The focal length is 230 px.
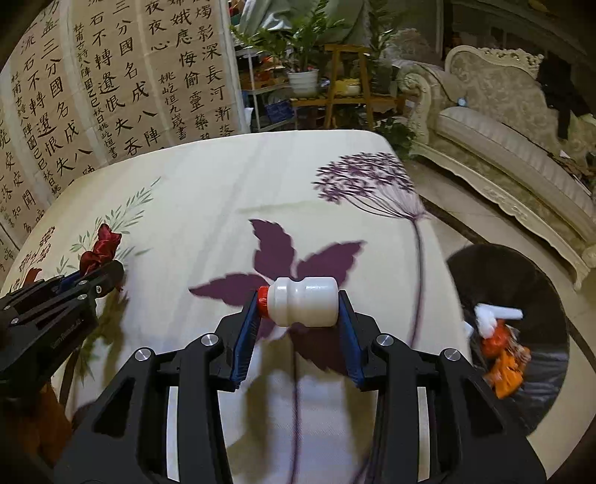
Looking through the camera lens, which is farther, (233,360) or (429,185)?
(429,185)

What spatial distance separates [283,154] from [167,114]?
0.748 meters

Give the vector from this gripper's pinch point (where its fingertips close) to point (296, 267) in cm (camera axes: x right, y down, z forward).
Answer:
(-0.3, -1.8, 3.2)

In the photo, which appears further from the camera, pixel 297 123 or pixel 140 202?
pixel 297 123

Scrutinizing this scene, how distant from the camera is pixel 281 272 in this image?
0.160m

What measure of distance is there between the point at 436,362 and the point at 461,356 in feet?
0.034

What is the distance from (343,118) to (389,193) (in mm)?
1100

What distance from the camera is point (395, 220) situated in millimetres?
183

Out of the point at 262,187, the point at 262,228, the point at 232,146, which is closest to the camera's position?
the point at 262,228

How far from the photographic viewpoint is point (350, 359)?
0.077 meters

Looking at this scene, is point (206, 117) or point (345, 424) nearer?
point (345, 424)

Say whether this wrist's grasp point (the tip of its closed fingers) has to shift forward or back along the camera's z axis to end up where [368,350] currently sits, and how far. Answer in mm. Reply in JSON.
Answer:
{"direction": "back", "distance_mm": 56}

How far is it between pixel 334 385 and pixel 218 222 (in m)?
0.162

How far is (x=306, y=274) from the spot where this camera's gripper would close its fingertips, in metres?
0.030

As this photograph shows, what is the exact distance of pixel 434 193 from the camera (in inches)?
46.25

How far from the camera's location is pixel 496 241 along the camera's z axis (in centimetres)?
90.3

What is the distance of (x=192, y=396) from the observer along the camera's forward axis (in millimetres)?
49

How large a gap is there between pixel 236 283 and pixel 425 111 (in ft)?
4.859

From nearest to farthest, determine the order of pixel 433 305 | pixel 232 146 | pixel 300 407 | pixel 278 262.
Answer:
pixel 300 407 < pixel 433 305 < pixel 278 262 < pixel 232 146

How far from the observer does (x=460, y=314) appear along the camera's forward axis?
0.398 feet

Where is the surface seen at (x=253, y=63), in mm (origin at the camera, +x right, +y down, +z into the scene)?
(-259, -1003, 1004)

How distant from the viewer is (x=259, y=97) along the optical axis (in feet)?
3.633

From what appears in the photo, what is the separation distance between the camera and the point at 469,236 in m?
0.948

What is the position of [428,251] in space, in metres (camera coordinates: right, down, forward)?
(0.101, 0.009, 0.158)

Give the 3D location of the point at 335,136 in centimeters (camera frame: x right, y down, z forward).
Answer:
(5.4, -15.0, 30.6)

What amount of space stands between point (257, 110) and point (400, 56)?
225.7cm

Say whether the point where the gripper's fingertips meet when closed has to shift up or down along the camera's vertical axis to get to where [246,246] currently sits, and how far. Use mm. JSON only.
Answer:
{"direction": "up", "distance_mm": 32}
